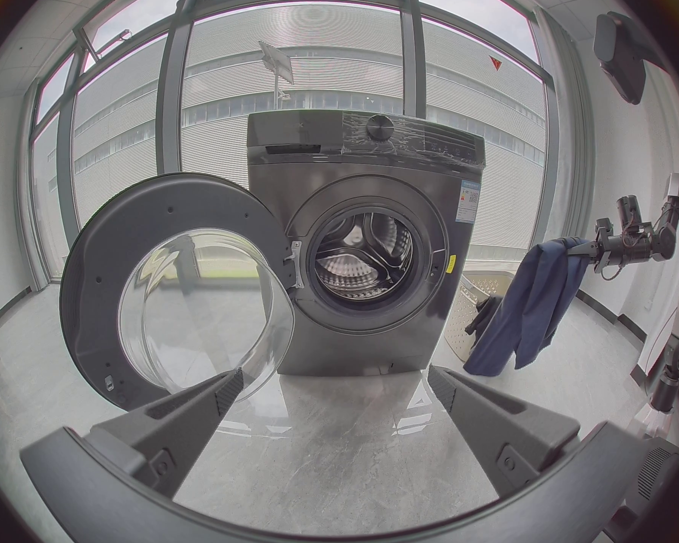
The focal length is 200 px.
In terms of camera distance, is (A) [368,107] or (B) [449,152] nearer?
(B) [449,152]

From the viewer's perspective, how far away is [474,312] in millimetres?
685

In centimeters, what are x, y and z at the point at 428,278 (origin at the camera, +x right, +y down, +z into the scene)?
(25.7, 2.1, 54.4)

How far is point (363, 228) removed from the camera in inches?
29.88

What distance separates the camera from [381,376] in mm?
717

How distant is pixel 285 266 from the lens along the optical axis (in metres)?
0.432

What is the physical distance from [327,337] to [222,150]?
1.236 metres

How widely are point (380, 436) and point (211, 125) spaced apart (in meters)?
1.745

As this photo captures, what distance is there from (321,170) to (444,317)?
0.580 meters

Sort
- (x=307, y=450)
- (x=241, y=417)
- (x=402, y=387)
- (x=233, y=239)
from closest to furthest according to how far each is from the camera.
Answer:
(x=233, y=239)
(x=307, y=450)
(x=241, y=417)
(x=402, y=387)

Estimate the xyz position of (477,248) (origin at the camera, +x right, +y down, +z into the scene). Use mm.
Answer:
(1142, -189, 1431)

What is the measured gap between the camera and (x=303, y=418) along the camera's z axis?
1.783 ft

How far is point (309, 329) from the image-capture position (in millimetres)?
585

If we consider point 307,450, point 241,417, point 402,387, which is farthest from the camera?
point 402,387

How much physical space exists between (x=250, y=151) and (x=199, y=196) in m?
0.210

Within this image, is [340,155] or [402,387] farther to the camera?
[402,387]

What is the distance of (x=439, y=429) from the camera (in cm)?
50.1

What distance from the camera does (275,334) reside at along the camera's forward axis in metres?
0.354

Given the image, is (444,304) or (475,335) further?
(475,335)

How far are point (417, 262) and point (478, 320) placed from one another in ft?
1.230

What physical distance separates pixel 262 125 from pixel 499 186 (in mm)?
1701

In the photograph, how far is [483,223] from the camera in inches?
52.85

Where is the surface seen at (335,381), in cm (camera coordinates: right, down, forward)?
(-1.4, 42.0, 69.1)
